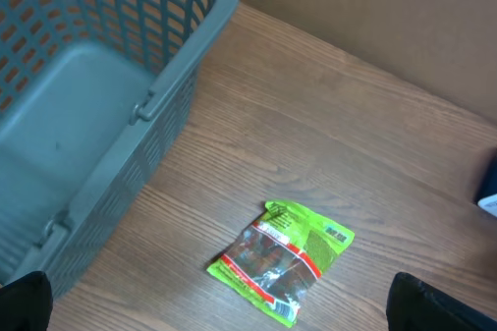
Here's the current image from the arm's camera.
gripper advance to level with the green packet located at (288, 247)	28.5 centimetres
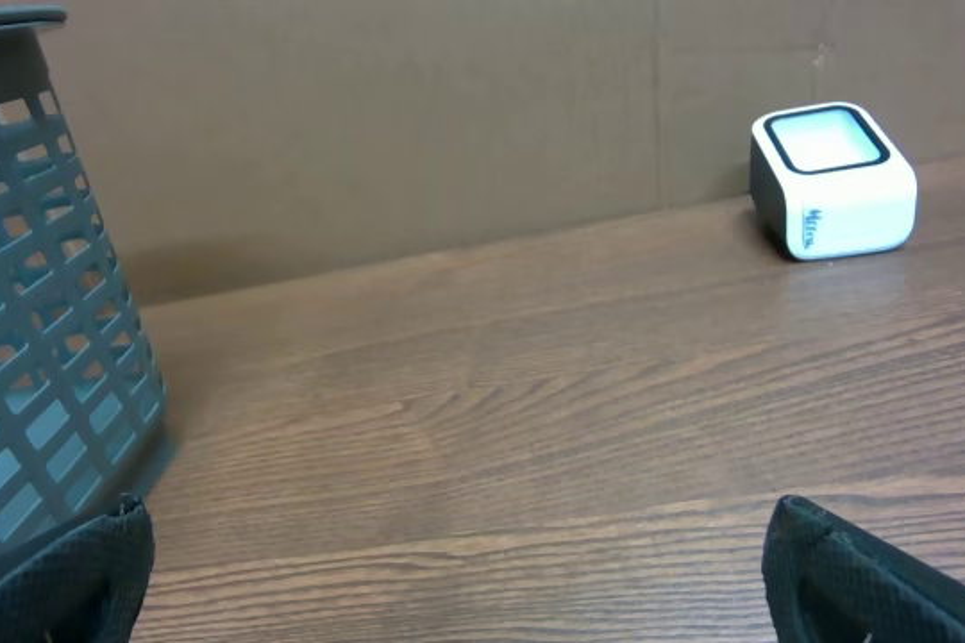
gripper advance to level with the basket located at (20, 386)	17.5 centimetres
